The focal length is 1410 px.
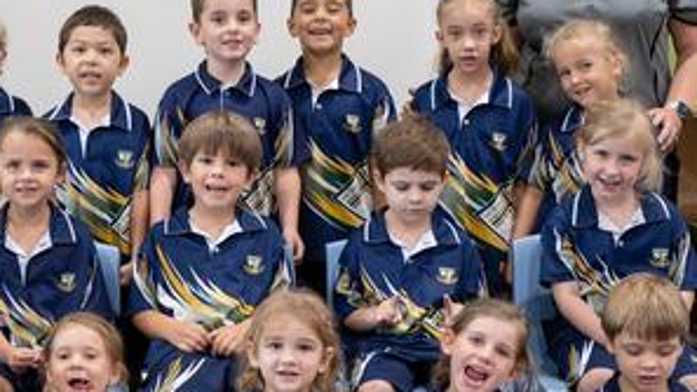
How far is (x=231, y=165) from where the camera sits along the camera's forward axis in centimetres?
304

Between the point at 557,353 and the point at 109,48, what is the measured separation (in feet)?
4.12

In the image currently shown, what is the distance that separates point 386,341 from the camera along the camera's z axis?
3066 millimetres

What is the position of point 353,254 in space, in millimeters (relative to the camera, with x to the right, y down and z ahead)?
(9, 130, 3133)

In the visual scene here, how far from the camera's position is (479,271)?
3.13 metres

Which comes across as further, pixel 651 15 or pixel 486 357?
pixel 651 15

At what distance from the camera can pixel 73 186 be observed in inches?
130

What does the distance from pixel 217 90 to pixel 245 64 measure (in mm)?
107

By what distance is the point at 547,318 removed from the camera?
3.25 m

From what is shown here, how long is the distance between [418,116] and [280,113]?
35cm

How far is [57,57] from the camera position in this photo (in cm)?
381

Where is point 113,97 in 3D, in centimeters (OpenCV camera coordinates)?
(-57, -24, 338)

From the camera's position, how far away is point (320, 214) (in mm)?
3437

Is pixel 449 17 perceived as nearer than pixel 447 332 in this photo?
No

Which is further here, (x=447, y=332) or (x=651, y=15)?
(x=651, y=15)

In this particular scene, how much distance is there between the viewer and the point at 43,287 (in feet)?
9.77

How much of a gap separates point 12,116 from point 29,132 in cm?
29

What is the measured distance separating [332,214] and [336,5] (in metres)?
0.51

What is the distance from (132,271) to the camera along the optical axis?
3173mm

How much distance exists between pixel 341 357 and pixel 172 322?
38 centimetres

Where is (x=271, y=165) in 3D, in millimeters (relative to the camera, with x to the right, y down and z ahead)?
(-186, -73, 3382)
